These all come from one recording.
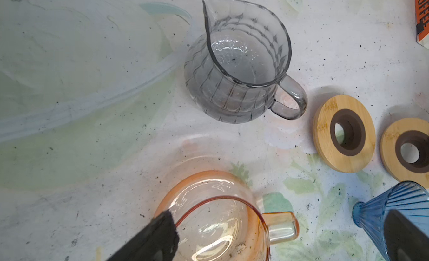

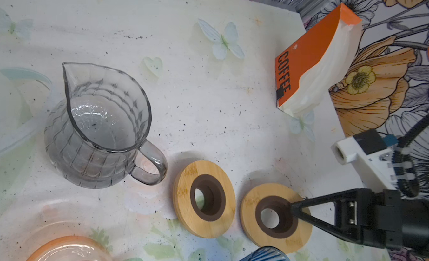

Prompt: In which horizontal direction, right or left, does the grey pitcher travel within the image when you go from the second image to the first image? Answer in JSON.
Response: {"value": "right"}

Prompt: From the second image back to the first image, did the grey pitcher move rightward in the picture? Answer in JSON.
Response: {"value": "yes"}

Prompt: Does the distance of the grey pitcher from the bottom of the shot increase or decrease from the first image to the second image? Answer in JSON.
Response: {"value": "decrease"}

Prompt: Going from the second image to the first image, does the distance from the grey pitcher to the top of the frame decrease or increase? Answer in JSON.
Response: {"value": "decrease"}

